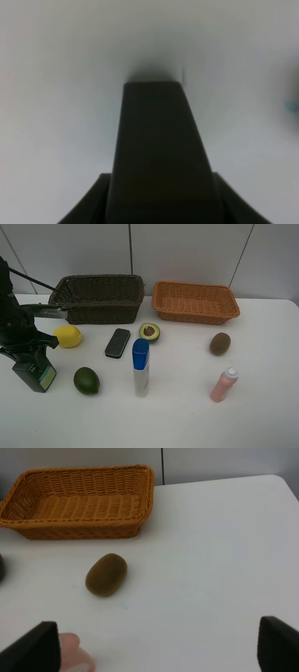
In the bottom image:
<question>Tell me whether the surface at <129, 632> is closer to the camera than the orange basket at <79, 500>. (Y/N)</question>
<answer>Y</answer>
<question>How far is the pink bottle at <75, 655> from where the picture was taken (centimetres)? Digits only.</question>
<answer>34.7</answer>
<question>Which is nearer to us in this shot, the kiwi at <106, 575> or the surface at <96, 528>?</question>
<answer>kiwi at <106, 575></answer>
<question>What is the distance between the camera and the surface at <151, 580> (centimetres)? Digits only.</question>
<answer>48.1</answer>
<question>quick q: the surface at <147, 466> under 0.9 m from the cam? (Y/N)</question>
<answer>Y</answer>
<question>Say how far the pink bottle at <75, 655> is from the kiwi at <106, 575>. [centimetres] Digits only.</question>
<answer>14.2</answer>
